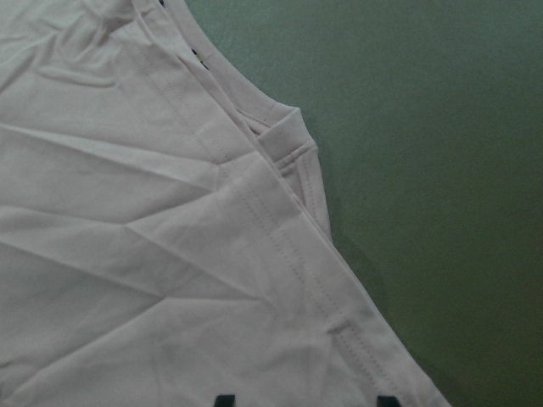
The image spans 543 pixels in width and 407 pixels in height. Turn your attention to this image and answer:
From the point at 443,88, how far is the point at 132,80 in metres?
0.165

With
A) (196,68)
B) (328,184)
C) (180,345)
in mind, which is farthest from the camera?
(196,68)

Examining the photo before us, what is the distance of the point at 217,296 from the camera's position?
0.570 feet

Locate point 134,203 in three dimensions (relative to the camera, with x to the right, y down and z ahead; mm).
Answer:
(-66, 1, 189)

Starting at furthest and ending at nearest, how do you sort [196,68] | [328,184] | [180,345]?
[196,68] > [328,184] > [180,345]

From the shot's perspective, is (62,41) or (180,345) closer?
(180,345)

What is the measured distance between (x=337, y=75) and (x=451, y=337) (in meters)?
0.139

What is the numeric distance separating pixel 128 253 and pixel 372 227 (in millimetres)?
114

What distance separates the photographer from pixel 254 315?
17.1 centimetres

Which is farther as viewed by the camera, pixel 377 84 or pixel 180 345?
pixel 377 84

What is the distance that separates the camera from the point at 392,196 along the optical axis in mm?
187

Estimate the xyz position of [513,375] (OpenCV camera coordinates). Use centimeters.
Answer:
(9.9, 7.1, 16.0)

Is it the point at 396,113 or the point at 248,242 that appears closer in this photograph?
the point at 248,242

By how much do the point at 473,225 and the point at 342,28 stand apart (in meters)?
0.127

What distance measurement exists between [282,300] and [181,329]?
0.045 metres

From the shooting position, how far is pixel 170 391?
162 millimetres

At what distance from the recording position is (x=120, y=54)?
216mm

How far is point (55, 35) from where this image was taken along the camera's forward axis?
222 mm

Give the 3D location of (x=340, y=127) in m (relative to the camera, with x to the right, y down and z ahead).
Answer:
(0.035, -0.038, 0.200)

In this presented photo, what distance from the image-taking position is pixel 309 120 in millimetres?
202

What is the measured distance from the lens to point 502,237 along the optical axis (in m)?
0.179

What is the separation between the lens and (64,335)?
0.560 feet

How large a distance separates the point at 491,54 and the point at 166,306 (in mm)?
211
